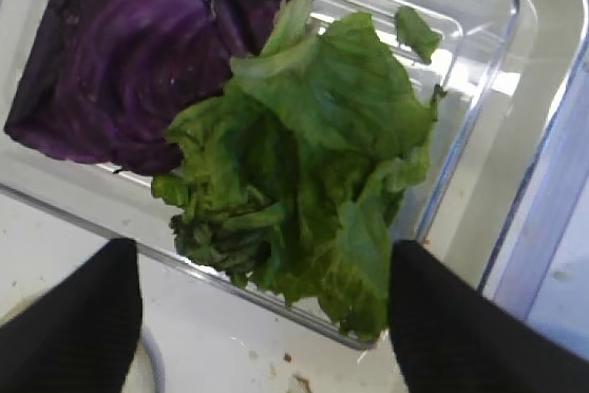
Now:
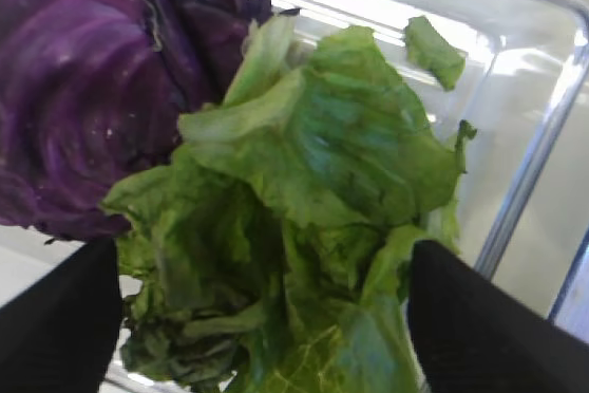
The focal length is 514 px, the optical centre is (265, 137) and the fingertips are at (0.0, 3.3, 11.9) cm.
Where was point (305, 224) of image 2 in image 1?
[315, 143]
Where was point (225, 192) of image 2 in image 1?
[258, 121]
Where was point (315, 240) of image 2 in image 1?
[322, 172]
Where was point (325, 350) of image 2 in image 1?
[327, 261]
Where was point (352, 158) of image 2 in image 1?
[352, 111]
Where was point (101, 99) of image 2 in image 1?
[168, 56]
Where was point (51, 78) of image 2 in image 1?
[133, 37]
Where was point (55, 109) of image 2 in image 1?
[134, 62]
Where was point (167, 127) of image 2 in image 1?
[216, 77]
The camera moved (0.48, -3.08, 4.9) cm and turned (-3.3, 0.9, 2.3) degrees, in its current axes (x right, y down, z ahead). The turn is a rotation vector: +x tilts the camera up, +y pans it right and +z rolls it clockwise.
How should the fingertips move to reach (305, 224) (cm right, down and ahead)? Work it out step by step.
Match in image 1: (315, 143)
Lens distortion: small
Without the rotation = (315, 143) rotated by (3.3, -0.9, -2.3) degrees = (307, 112)
Shift in y = 112 - 224 = -112 px
Pixels from centre = 112 - 137 = -25 px
Depth = (focal length · move down - pixels from centre · move ahead) / shift = (514 · (-3.08) - (-25) · 4.9) / (-112) = (-1583.12 - (-122.5)) / (-112) = -1460.62 / (-112) = 13.0 cm
Right of the camera = (x - centre x) · depth / focal length = (305 - 265) · 13.0 / 514 = 1.0 cm
Down from the camera = (y - centre y) · depth / focal length = (224 - 137) · 13.0 / 514 = 2.2 cm
From the fingertips = (right, down, depth) - fingertips = (1.0, 2.2, 13.0) - (0.0, 3.3, 11.9) = (1.0, -1.1, 1.1) cm
Would the fingertips close on that exact spot? maybe
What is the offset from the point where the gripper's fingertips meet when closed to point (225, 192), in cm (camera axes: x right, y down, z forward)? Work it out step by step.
Match in image 1: (258, 121)
Lens distortion: small
Without the rotation = (258, 121) rotated by (3.3, -0.9, -2.3) degrees = (249, 92)
Shift in y = 92 - 192 = -100 px
Pixels from centre = 92 - 137 = -45 px
Depth = (focal length · move down - pixels from centre · move ahead) / shift = (514 · (-3.08) - (-45) · 4.9) / (-100) = (-1583.12 - (-220.5)) / (-100) = -1362.62 / (-100) = 13.6 cm
Right of the camera = (x - centre x) · depth / focal length = (225 - 265) · 13.6 / 514 = -1.1 cm
Down from the camera = (y - centre y) · depth / focal length = (192 - 137) · 13.6 / 514 = 1.5 cm
From the fingertips = (right, down, depth) - fingertips = (-1.1, 1.5, 13.6) - (0.0, 3.3, 11.9) = (-1.1, -1.8, 1.7) cm
Would the fingertips close on that exact spot? no
